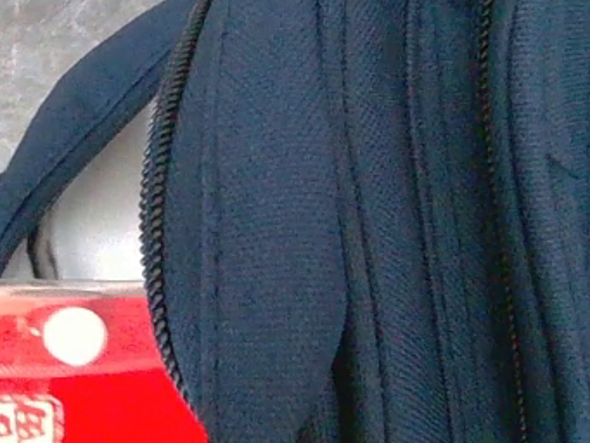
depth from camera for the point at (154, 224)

0.089 m

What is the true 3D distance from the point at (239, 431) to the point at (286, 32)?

0.058 m

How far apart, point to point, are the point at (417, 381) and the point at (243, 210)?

0.040 m

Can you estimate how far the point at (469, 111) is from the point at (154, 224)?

0.057 m

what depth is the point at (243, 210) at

0.088 m

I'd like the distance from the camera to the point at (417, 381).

0.104 m

